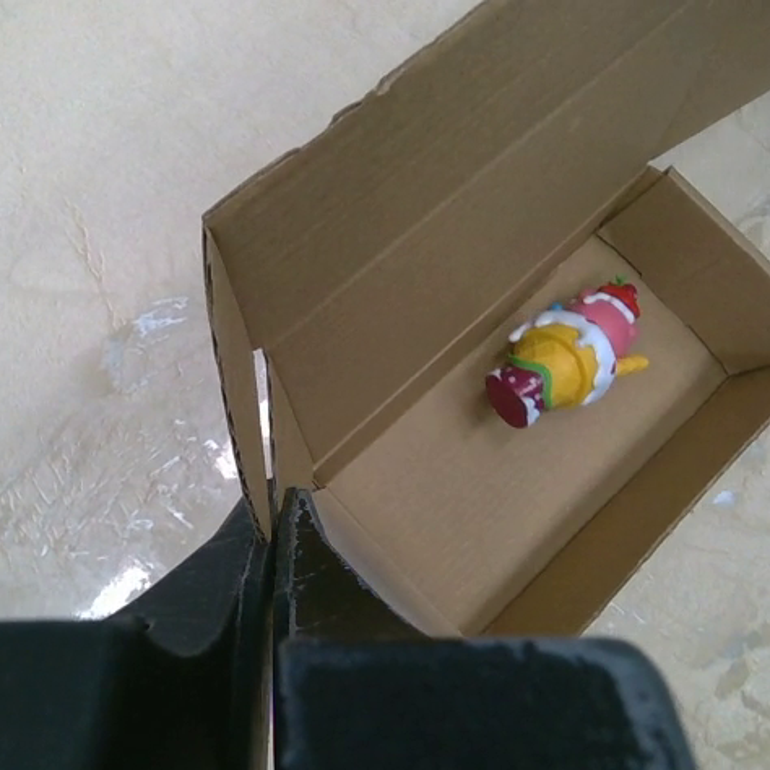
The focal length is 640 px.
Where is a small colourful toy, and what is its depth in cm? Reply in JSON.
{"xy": [567, 358], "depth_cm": 23.5}
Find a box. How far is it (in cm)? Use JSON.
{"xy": [488, 187], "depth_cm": 14.3}
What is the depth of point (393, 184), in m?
0.110
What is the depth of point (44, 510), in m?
0.248
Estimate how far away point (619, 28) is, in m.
0.133
